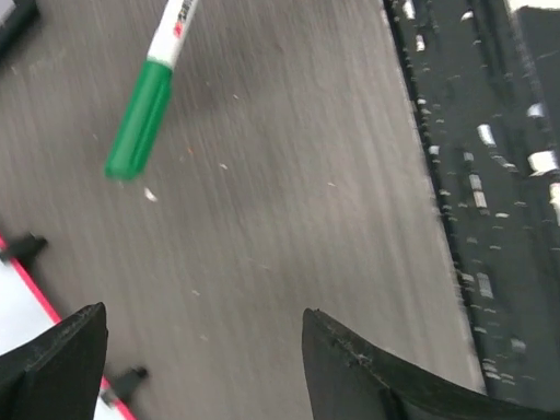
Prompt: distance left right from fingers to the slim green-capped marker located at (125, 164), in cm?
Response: left by 2.6 cm

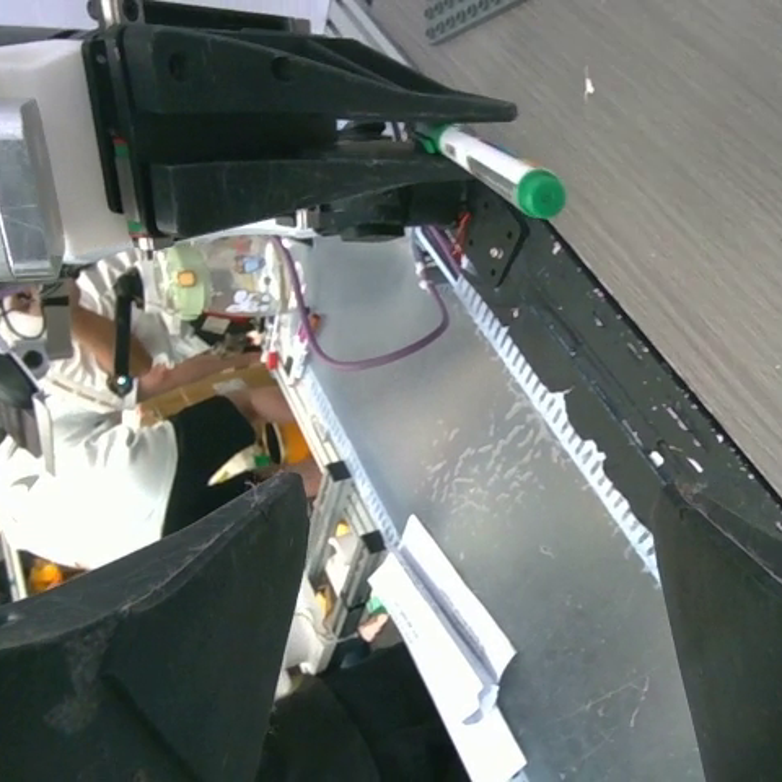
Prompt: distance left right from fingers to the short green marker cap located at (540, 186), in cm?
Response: right by 1.5 cm

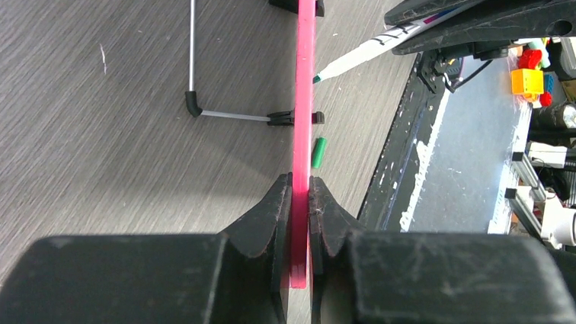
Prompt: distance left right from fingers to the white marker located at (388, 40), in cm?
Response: right by 5.0 cm

